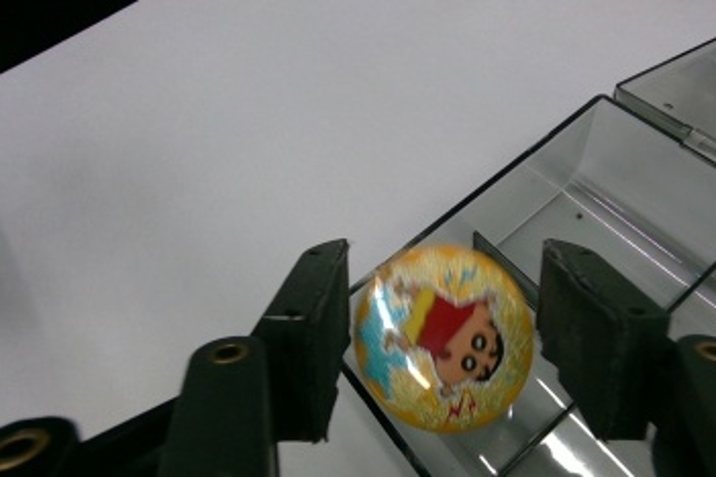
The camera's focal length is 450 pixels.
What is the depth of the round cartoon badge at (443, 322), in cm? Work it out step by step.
Physical size ≈ 3.7 cm
Opposite edges: (443, 245), (443, 431)
Apparent size = 431 − 245 = 186 px
Depth = focal length × physical size ÷ apparent size = 450 × 3.7 ÷ 186 = 9.0 cm
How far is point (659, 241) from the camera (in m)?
0.165
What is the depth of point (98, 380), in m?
0.172
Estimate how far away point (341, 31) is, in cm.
26.3
